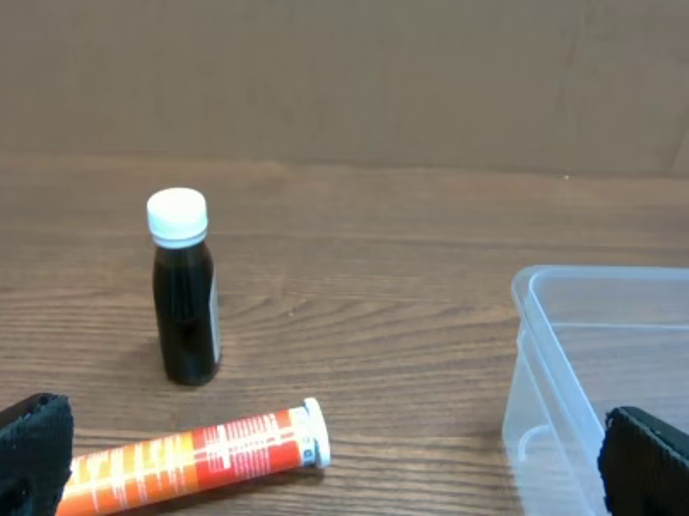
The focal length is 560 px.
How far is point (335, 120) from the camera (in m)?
0.60
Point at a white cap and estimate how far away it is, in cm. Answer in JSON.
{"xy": [175, 204], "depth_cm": 28.5}
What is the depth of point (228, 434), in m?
0.26
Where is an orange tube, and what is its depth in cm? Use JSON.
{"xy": [134, 475], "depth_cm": 24.6}
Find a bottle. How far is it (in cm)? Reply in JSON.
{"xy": [187, 308], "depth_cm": 29.8}
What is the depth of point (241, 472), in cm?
25.8
